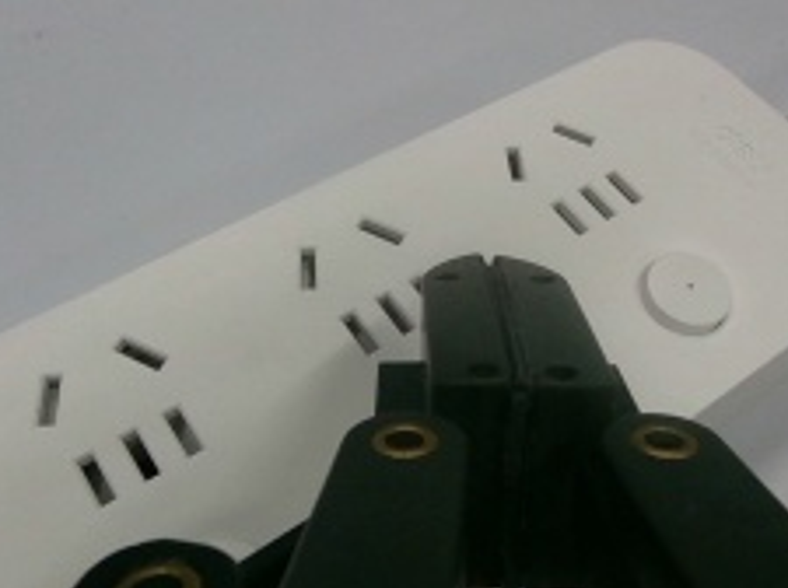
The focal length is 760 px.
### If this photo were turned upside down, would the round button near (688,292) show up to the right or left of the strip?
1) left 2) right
1

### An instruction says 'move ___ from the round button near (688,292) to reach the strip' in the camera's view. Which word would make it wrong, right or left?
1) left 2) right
2

